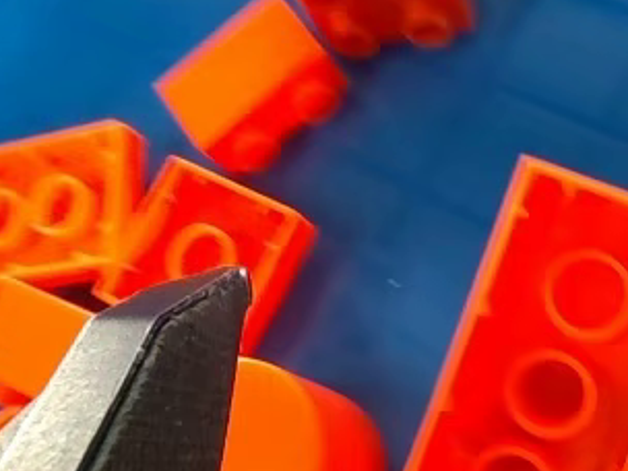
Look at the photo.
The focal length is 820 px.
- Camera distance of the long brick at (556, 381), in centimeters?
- It's about 11.6 cm away.
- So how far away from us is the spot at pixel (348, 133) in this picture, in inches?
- 6.5 in or so.
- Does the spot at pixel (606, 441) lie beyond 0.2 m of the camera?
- No.
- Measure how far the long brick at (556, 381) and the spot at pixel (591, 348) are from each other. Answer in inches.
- That's roughly 0.3 in.
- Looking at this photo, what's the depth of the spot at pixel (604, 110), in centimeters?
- Roughly 14.5 cm from the viewpoint.
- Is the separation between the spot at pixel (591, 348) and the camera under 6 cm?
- No.
